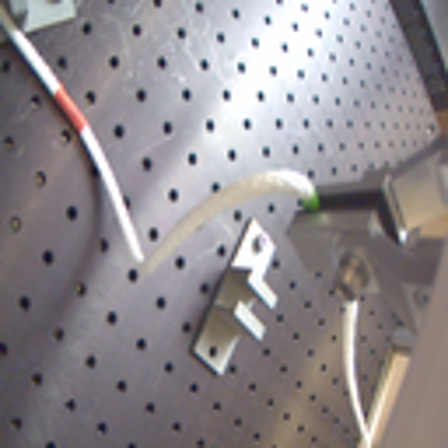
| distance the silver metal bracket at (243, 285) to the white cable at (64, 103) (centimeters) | 15.3 |
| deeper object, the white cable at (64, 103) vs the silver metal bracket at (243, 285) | silver metal bracket |
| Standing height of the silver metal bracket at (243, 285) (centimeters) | 2.9 |
